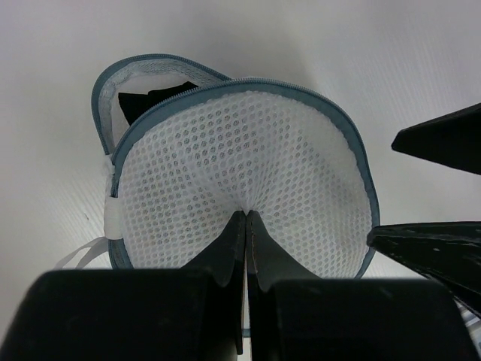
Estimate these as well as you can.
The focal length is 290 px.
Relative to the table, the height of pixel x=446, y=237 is 20 cm.
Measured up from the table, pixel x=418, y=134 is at 14 cm.
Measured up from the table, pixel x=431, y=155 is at 14 cm.
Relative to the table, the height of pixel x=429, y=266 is 19 cm.
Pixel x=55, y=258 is 0 cm above the table.
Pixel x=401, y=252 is 18 cm above the table.
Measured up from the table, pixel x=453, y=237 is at 20 cm.
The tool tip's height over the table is 15 cm.
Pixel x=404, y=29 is 0 cm above the table.
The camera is 29 cm above the table.
